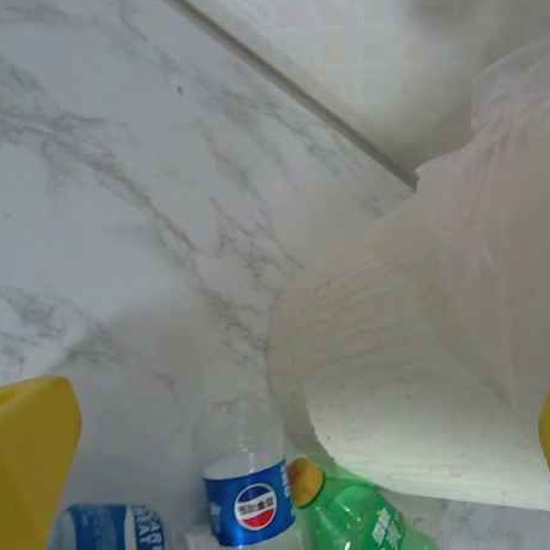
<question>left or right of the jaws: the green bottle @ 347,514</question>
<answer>right</answer>
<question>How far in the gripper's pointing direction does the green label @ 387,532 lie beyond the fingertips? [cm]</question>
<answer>13.3cm</answer>
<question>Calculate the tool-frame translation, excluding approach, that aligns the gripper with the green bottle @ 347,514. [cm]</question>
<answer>right: 2.8cm and down: 26.1cm</answer>
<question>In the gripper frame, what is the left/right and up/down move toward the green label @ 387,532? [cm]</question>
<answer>right: 5.8cm and down: 27.2cm</answer>
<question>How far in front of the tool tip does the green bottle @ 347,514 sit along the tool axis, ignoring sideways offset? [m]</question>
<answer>0.140m</answer>
